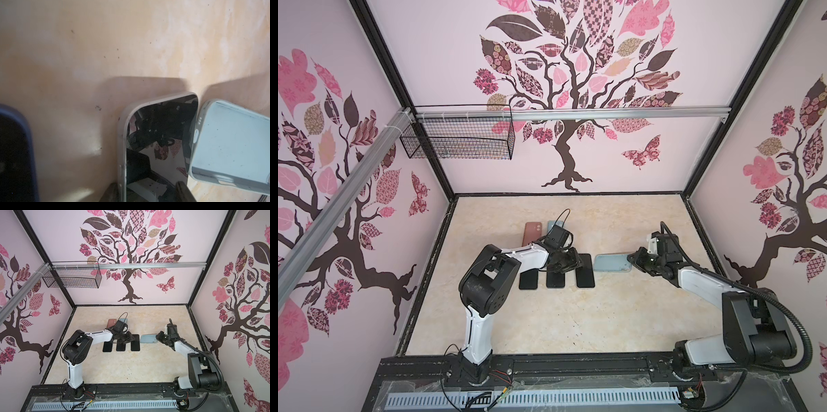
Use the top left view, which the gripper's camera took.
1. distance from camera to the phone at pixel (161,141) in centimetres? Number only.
9.8
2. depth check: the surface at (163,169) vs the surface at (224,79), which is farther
surface at (224,79)
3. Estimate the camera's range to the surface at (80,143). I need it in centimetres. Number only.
7.8
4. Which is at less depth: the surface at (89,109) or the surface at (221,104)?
surface at (89,109)
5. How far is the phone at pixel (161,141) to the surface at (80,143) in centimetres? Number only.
5.1
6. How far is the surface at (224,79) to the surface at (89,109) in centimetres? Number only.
14.1
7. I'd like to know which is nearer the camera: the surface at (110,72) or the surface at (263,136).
surface at (110,72)
